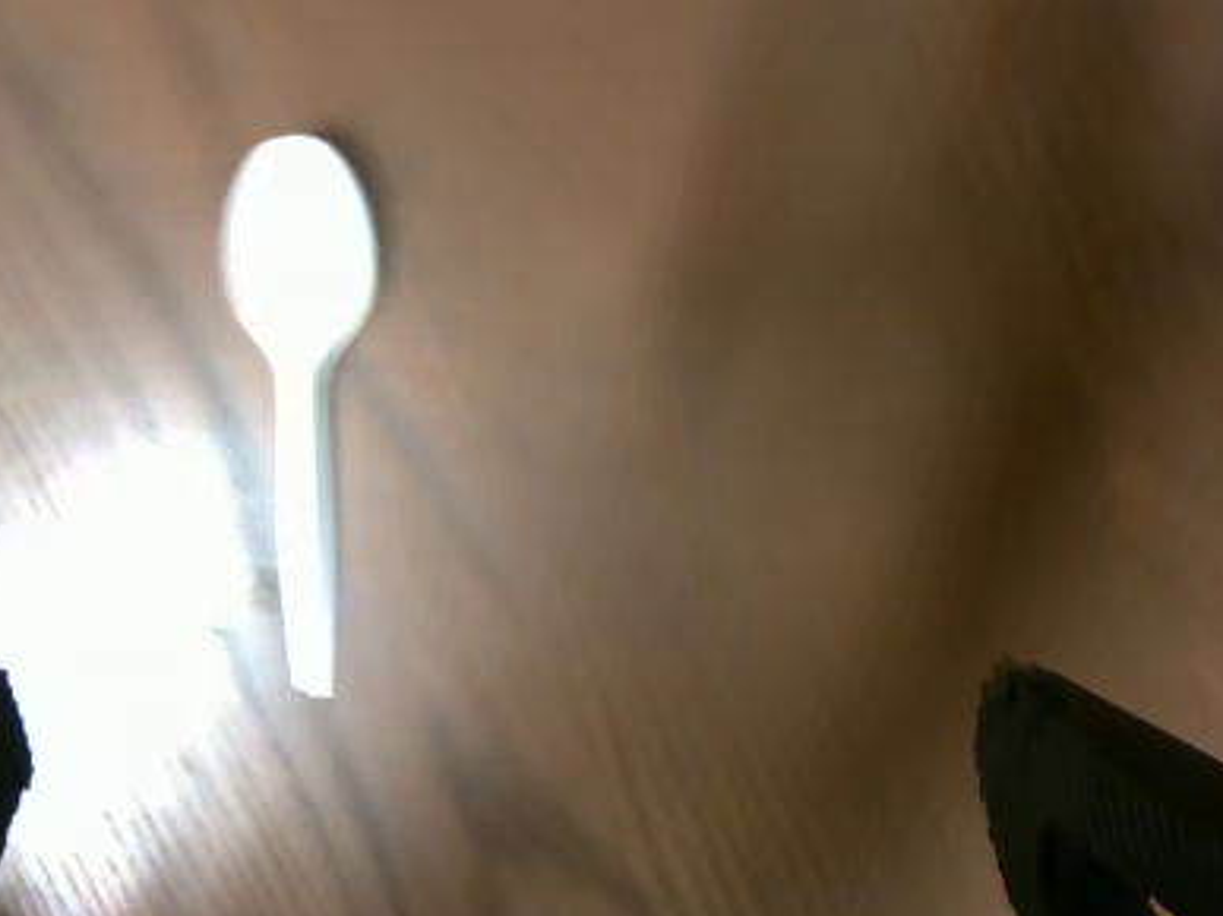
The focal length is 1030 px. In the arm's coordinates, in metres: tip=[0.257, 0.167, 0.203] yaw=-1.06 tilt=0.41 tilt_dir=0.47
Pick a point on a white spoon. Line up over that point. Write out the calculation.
White spoon: at (301, 229)
Spot straight below the gripper: (473, 438)
Error right in the picture ≈ -0.052 m
Error up in the picture ≈ 0.063 m
Picture right, in the arm's axes = (cos(yaw), sin(yaw)) = (cos(-1.06), sin(-1.06)) = (0.489, -0.872)
Picture up, in the arm's axes = (-sin(yaw), cos(yaw)) = (0.872, 0.489)
Move = error right × picture right + error up × picture up = -0.052 × (0.489, -0.872) + 0.063 × (0.872, 0.489) = (0.030, 0.076) m
New position = tip + move = (0.257, 0.167) + (0.030, 0.076) = (0.287, 0.243) m
Distance to move = √(0.030² + 0.076²) = 0.082 m
Lined up to begin with (within 0.02 m)? 0.082 ≥ 0.02, so no
